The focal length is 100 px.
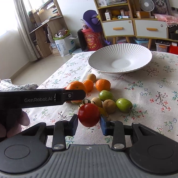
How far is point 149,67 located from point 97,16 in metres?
1.128

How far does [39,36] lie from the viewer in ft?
5.852

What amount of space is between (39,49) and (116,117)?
225.3 cm

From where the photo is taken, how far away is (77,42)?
1594 millimetres

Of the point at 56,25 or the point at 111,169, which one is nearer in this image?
the point at 111,169

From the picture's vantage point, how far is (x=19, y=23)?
1415 millimetres

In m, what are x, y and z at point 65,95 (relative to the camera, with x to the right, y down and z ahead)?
(-0.028, 0.008, 0.119)

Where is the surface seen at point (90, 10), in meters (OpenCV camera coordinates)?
(0.016, -1.043, 1.058)

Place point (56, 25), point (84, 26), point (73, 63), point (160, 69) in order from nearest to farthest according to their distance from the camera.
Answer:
point (160, 69), point (73, 63), point (84, 26), point (56, 25)

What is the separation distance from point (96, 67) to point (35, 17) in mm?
2426

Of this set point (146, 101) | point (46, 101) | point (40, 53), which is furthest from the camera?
point (40, 53)

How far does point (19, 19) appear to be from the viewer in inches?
53.82

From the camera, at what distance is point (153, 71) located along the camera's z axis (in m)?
0.254

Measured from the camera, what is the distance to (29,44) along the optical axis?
5.732ft

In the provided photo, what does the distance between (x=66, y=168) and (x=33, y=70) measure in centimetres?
193.0

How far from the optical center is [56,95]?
0.109 m

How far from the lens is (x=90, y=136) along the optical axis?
17.5cm

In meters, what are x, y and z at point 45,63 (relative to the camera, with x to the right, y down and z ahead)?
(-0.781, -0.473, 1.693)

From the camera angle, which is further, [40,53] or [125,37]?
[40,53]

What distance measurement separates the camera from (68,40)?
1452 millimetres

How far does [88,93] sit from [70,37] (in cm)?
143.1

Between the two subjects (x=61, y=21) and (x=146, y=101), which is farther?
(x=61, y=21)

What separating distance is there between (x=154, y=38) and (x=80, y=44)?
959 millimetres
